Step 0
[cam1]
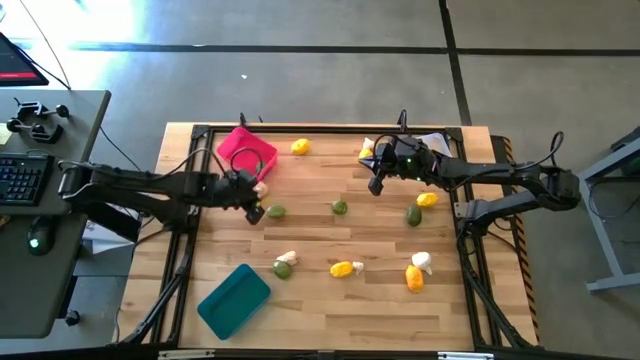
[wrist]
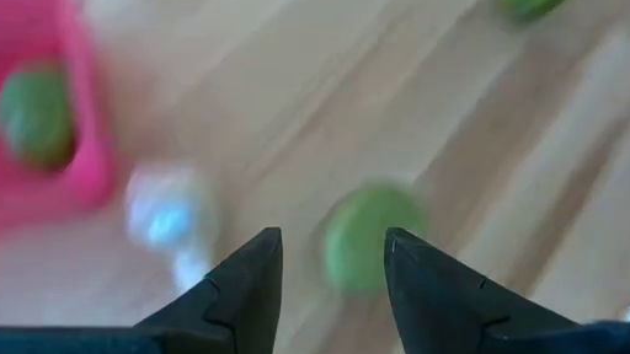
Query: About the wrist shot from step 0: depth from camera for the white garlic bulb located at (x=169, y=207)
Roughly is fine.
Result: approx. 21 cm
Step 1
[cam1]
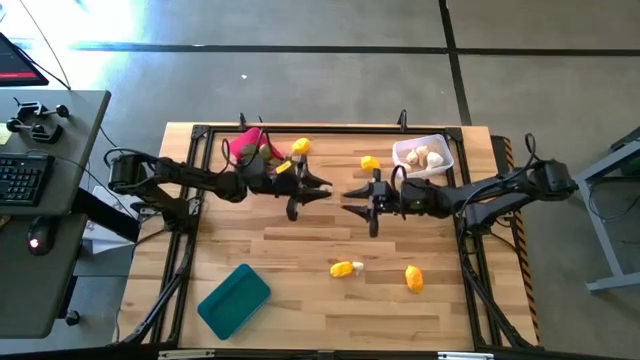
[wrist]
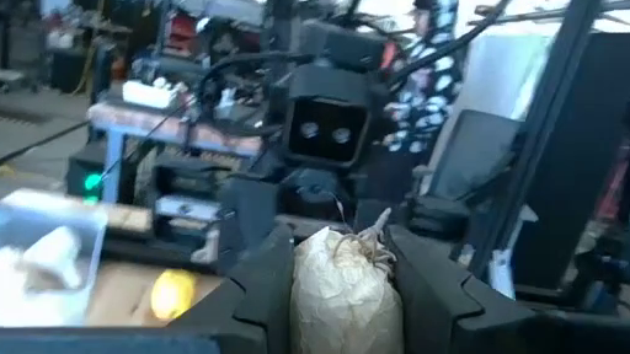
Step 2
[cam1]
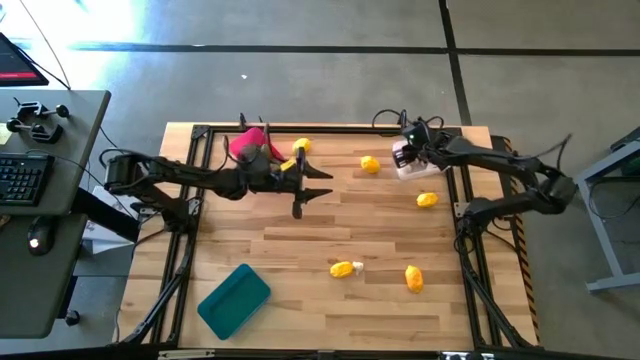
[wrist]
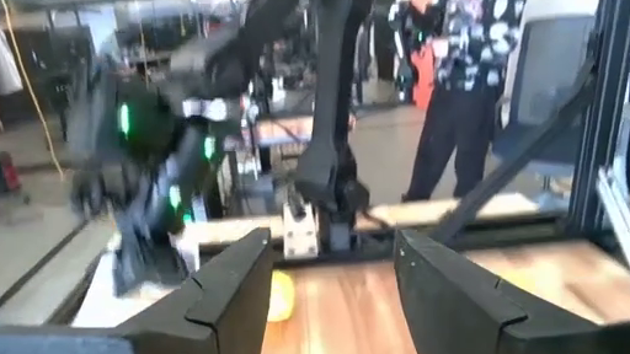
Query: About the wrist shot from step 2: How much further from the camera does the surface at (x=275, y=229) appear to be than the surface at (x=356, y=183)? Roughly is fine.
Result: approx. 13 cm
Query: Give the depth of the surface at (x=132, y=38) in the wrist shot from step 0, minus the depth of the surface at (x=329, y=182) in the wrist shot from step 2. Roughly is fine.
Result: -30 cm
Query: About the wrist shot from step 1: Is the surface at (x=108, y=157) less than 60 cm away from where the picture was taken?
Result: no
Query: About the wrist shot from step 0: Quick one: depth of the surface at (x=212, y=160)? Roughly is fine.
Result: approx. 22 cm
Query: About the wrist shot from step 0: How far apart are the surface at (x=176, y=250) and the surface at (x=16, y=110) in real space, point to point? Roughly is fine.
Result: approx. 10 cm
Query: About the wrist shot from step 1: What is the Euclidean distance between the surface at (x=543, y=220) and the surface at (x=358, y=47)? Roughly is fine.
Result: approx. 231 cm
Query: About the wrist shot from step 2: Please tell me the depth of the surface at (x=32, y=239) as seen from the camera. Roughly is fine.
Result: approx. 276 cm
